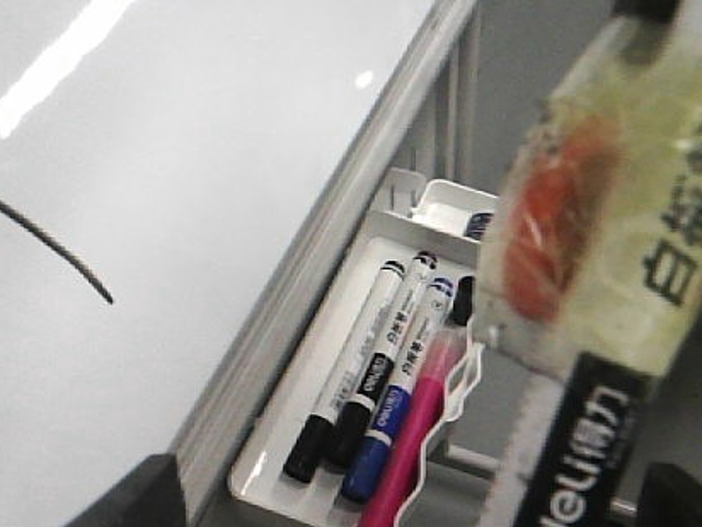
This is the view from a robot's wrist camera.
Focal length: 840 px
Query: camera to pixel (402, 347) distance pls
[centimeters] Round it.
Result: 47 centimetres.
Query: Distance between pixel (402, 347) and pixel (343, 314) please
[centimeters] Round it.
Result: 4 centimetres.
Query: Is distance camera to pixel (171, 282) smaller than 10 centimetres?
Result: Nope.
